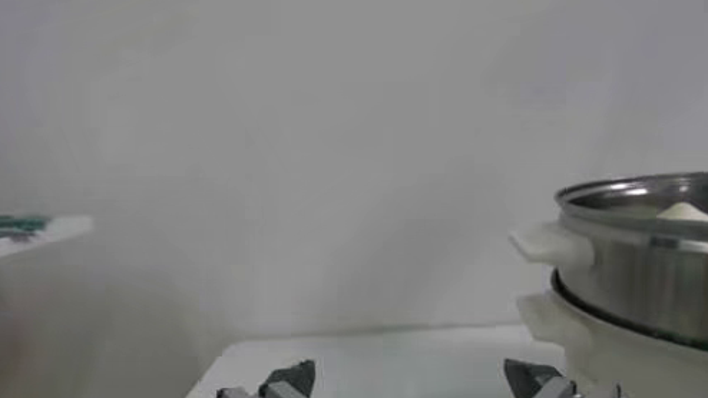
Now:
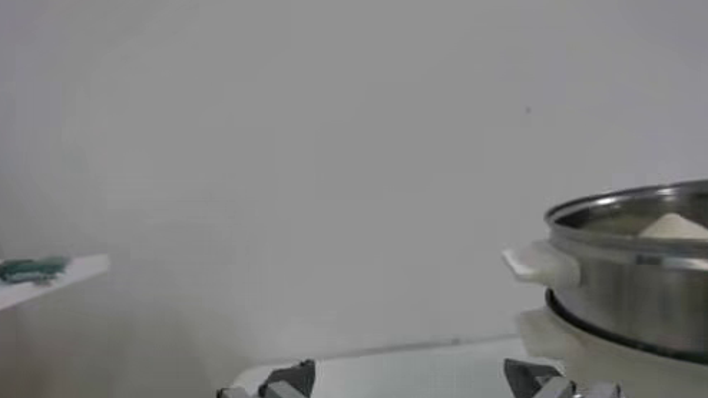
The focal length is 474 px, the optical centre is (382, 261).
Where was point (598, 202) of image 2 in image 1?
[611, 187]
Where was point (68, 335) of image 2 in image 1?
[47, 299]
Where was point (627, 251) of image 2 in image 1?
[642, 232]
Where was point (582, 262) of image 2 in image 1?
[595, 242]
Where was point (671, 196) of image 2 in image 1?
[684, 186]
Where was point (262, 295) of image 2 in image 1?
[252, 268]
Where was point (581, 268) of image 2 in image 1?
[594, 248]
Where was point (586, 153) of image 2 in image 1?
[593, 140]
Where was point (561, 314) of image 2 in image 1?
[566, 296]
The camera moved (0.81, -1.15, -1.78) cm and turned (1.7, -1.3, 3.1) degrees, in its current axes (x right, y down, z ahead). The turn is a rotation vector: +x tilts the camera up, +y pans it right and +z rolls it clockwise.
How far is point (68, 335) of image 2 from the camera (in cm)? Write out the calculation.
Same point in image 1: (47, 299)
Lens distortion: small
Corrected for the turn = (47, 299) rotated by (-1.7, 1.3, -3.1) degrees = (65, 330)
Disparity in y = 330 - 335 = -5 px, too small to triangulate
Depth ≈ 75.7 cm
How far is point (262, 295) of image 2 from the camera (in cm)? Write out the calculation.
Same point in image 1: (252, 268)
Lens distortion: small
Corrected for the turn = (252, 268) rotated by (-1.7, 1.3, -3.1) degrees = (264, 289)
Disparity in y = 289 - 295 = -6 px, too small to triangulate
Depth ≈ 72.8 cm
